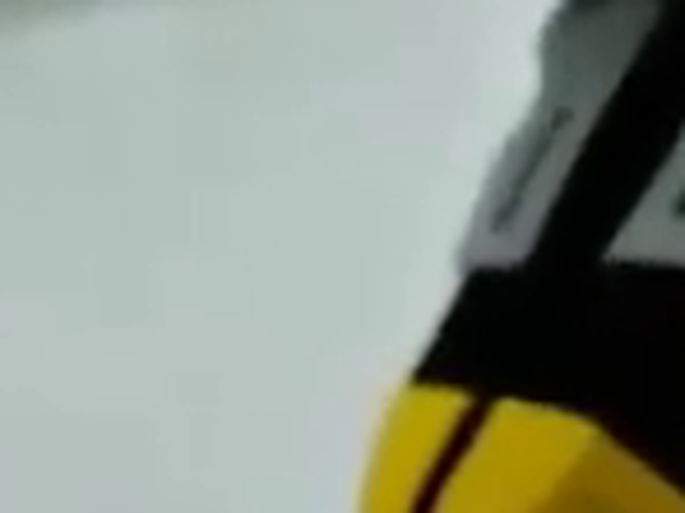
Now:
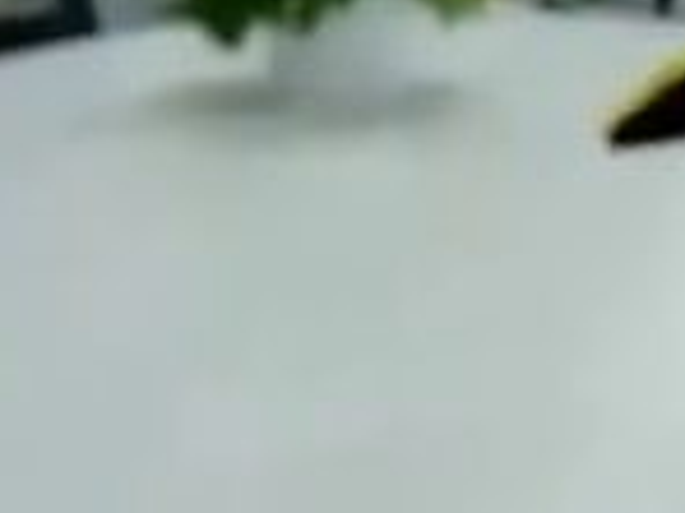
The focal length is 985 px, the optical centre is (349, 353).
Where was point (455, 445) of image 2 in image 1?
[348, 403]
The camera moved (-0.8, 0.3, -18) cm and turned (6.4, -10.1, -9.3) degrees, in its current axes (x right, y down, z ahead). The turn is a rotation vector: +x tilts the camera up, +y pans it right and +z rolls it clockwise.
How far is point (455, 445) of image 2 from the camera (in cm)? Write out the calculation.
Match in image 1: (348, 403)
Lens distortion: small
With the camera's turn undone = (348, 403) rotated by (-6.4, 10.1, 9.3) degrees = (506, 529)
Parallax in y = 529 - 445 = 84 px
Pixels from centre = 529 - 353 = 176 px
Depth = (focal length * move down - pixels from centre * move ahead) / parallax = (985 * 0.3 - 176 * (-18)) / 84 = (295.5 - (-3168)) / 84 = 3463.5 / 84 = 41.2 cm
